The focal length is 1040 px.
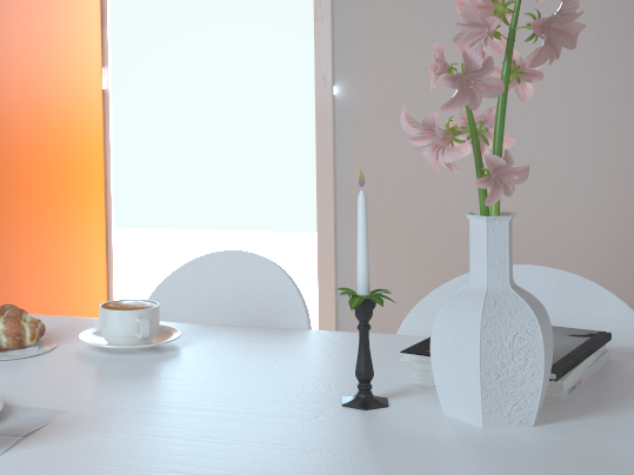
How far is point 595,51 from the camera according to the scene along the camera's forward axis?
373 centimetres

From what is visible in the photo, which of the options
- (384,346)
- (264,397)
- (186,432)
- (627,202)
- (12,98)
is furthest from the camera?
(627,202)

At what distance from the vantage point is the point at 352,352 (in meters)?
1.60

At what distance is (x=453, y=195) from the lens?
3.90 meters

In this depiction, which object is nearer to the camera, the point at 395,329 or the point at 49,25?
the point at 49,25

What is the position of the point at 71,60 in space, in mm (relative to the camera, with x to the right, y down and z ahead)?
(-931, -670, 3853)

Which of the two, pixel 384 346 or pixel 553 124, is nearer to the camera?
pixel 384 346

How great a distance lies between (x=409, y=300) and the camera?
13.1 feet

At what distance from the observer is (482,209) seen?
126 centimetres

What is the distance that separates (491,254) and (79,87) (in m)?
2.95

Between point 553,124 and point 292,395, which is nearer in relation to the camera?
point 292,395

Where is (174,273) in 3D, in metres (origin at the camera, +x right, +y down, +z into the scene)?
(-0.28, 0.07, 2.03)

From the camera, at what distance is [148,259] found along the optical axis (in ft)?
48.5

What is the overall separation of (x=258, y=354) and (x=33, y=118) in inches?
91.5

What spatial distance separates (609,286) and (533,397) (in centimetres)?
270

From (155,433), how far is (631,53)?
2.93 metres

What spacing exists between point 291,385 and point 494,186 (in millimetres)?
397

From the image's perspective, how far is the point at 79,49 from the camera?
3905 millimetres

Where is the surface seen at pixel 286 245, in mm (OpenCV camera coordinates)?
(-476, 114, 16165)

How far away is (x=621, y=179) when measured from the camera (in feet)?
12.4

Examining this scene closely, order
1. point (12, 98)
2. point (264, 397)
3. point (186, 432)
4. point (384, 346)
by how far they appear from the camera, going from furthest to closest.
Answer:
point (12, 98) → point (384, 346) → point (264, 397) → point (186, 432)

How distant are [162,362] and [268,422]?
321mm

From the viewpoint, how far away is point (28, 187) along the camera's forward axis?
362 cm
